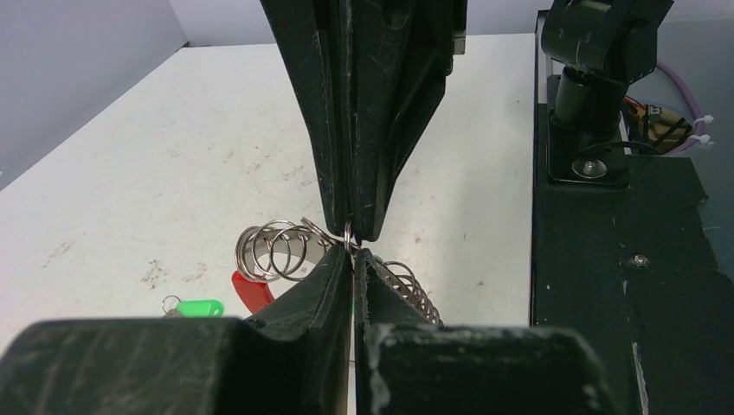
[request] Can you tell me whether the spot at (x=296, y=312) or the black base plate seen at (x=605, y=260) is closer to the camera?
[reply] spot at (x=296, y=312)
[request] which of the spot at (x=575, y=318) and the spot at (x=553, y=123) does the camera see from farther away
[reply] spot at (x=553, y=123)
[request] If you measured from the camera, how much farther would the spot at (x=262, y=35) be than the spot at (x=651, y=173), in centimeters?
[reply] 42.8
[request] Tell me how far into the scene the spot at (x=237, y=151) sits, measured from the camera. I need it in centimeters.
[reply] 49.6
